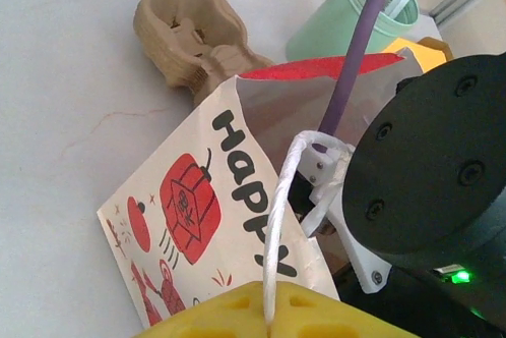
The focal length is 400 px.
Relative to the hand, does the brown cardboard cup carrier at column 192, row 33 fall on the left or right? Left, I think.
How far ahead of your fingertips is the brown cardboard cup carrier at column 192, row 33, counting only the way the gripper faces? 0.407 meters.
